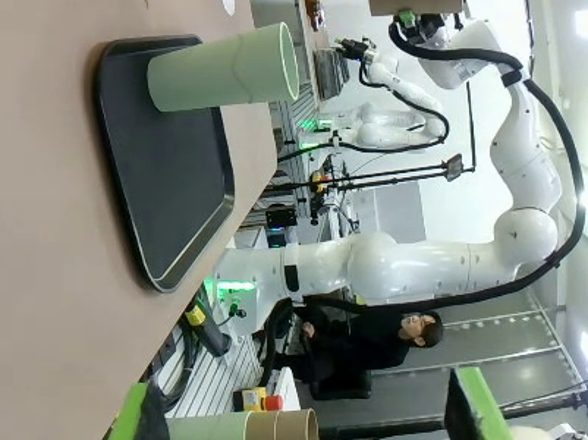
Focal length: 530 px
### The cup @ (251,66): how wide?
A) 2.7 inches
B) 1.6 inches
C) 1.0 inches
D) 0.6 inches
A

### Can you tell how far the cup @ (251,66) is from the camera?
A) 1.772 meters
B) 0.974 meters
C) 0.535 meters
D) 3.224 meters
C

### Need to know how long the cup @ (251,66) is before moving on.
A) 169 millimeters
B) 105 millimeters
A

